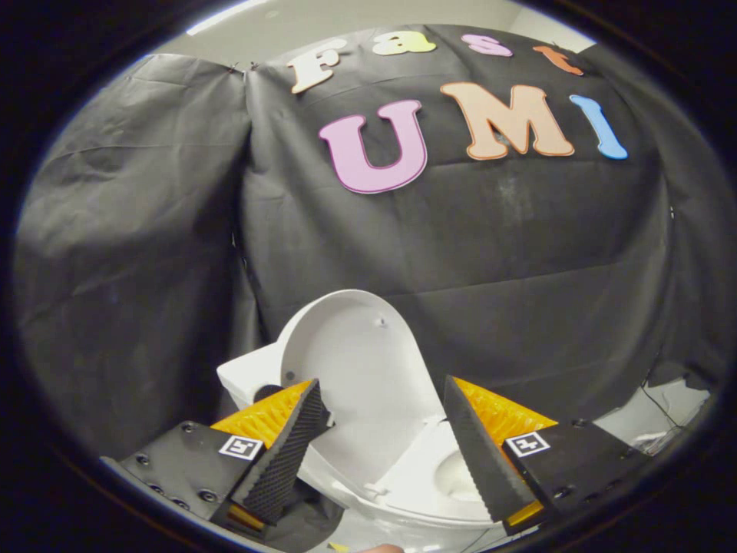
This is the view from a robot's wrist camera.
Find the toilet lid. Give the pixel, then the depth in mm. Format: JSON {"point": [358, 369], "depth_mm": 402}
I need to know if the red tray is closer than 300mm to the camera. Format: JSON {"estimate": null}
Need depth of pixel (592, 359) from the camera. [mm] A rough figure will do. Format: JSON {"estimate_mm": 518}
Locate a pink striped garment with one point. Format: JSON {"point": null}
